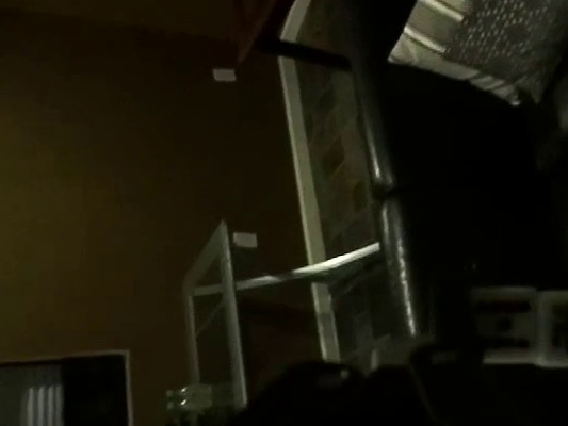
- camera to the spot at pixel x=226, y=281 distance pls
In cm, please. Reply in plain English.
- The distance from the camera to the spot at pixel x=226, y=281 is 298.9 cm.
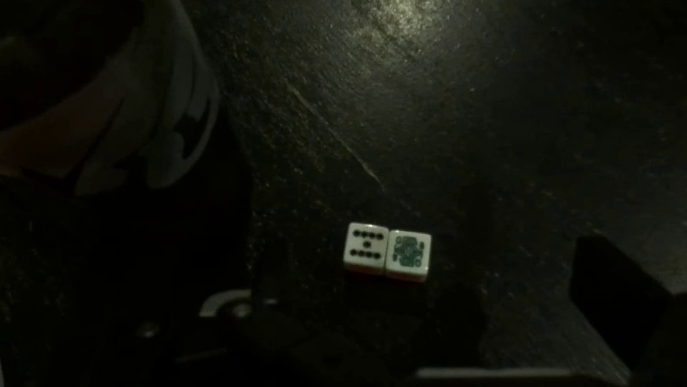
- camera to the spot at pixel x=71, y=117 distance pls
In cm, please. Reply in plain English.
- The distance from the camera to the spot at pixel x=71, y=117 is 11.5 cm.
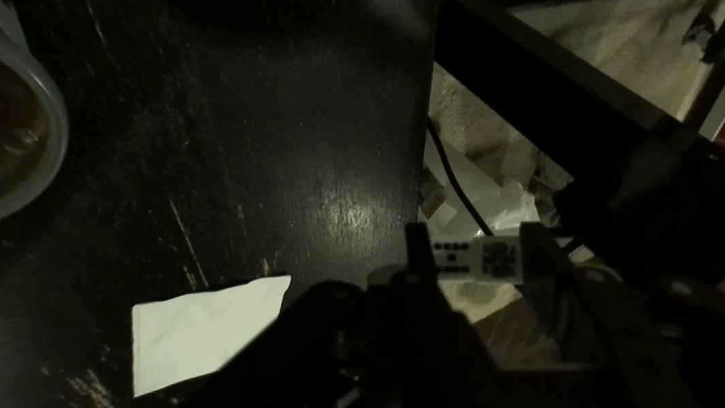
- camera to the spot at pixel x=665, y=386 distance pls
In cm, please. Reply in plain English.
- The distance from the camera to the spot at pixel x=665, y=386 is 7.9 cm.
